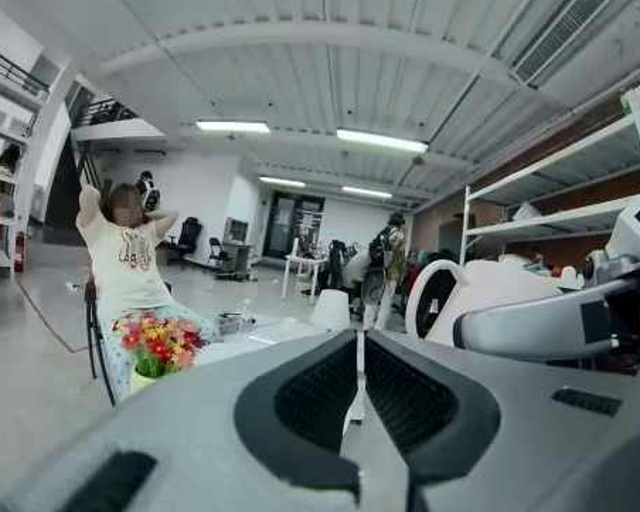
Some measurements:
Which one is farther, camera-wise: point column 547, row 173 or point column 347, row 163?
Point column 347, row 163
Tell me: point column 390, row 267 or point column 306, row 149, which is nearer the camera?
Point column 390, row 267
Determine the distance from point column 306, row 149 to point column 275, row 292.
~2.9 m
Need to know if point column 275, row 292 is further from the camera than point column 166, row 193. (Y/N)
N
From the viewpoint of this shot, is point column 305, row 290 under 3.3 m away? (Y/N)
N
